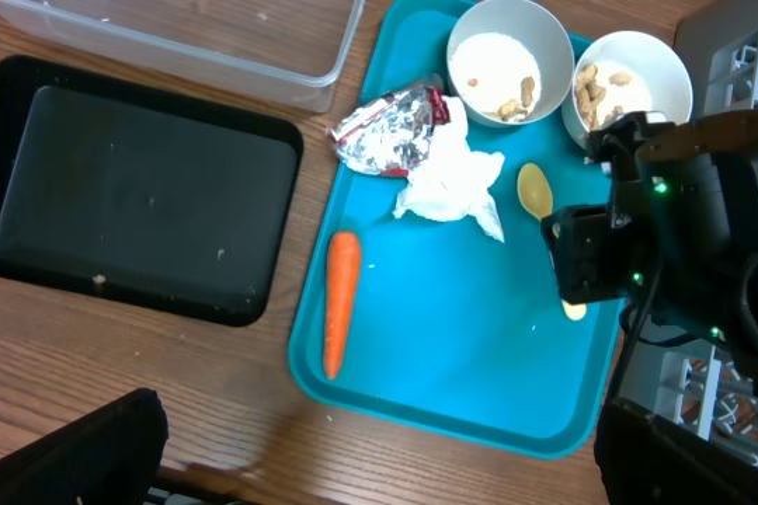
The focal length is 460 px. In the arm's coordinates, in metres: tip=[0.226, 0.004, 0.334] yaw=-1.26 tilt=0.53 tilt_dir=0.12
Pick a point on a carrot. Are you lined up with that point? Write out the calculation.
Carrot: pixel (340, 299)
Going straight down, the gripper lands at: (339, 311)
Offset right in the image ~ 0.001 m
Offset up in the image ~ 0.011 m
Image right, in the arm's axes = (cos(yaw), sin(yaw)) = (cos(-1.26), sin(-1.26)) = (0.306, -0.952)
Image up, in the arm's axes = (-sin(yaw), cos(yaw)) = (0.952, 0.306)
Move = offset right * image right + offset up * image up = 0.001 * (0.306, -0.952) + 0.011 * (0.952, 0.306) = (0.011, 0.002) m
New position = tip + move = (0.226, 0.004) + (0.011, 0.002) = (0.237, 0.006) m
Distance to move = sqrt(0.011**2 + 0.002**2) = 0.011 m
Lined up (within 0.02 m)? 0.011 < 0.02, so yes
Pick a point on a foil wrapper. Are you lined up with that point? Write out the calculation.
Foil wrapper: pixel (392, 126)
Going straight down, the gripper lands at: (339, 311)
Offset right in the image ~ 0.044 m
Offset up in the image ~ 0.167 m
Image right, in the arm's axes = (cos(yaw), sin(yaw)) = (cos(-1.26), sin(-1.26)) = (0.306, -0.952)
Image up, in the arm's axes = (-sin(yaw), cos(yaw)) = (0.952, 0.306)
Move = offset right * image right + offset up * image up = 0.044 * (0.306, -0.952) + 0.167 * (0.952, 0.306) = (0.172, 0.009) m
New position = tip + move = (0.226, 0.004) + (0.172, 0.009) = (0.398, 0.013) m
Distance to move = sqrt(0.172**2 + 0.009**2) = 0.172 m
Lined up (within 0.02 m)? 0.172 >= 0.02, so no
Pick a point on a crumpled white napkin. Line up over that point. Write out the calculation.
Crumpled white napkin: pixel (454, 183)
Going straight down, the gripper lands at: (339, 311)
Offset right in the image ~ 0.102 m
Offset up in the image ~ 0.119 m
Image right, in the arm's axes = (cos(yaw), sin(yaw)) = (cos(-1.26), sin(-1.26)) = (0.306, -0.952)
Image up, in the arm's axes = (-sin(yaw), cos(yaw)) = (0.952, 0.306)
Move = offset right * image right + offset up * image up = 0.102 * (0.306, -0.952) + 0.119 * (0.952, 0.306) = (0.144, -0.061) m
New position = tip + move = (0.226, 0.004) + (0.144, -0.061) = (0.370, -0.057) m
Distance to move = sqrt(0.144**2 + (-0.061)**2) = 0.156 m
Already lined up (within 0.02 m)? 0.156 >= 0.02, so no
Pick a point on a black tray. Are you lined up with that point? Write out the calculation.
Black tray: pixel (128, 190)
Going straight down, the gripper lands at: (339, 311)
Offset right in the image ~ -0.197 m
Offset up in the image ~ 0.109 m
Image right, in the arm's axes = (cos(yaw), sin(yaw)) = (cos(-1.26), sin(-1.26)) = (0.306, -0.952)
Image up, in the arm's axes = (-sin(yaw), cos(yaw)) = (0.952, 0.306)
Move = offset right * image right + offset up * image up = -0.197 * (0.306, -0.952) + 0.109 * (0.952, 0.306) = (0.043, 0.221) m
New position = tip + move = (0.226, 0.004) + (0.043, 0.221) = (0.269, 0.225) m
Distance to move = sqrt(0.043**2 + 0.221**2) = 0.225 m
Lined up (within 0.02 m)? 0.225 >= 0.02, so no
